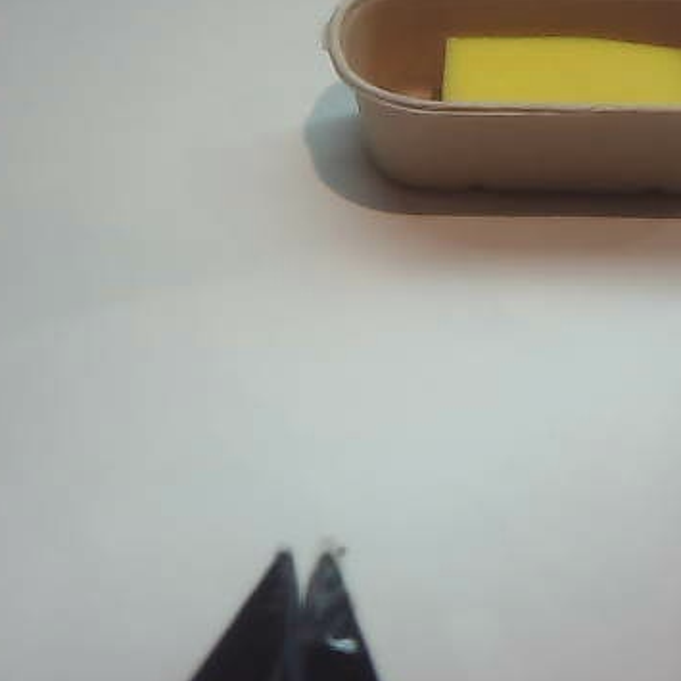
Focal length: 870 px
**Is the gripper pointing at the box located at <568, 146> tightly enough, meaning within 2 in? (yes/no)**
no

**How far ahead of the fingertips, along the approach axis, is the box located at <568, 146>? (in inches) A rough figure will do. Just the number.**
9

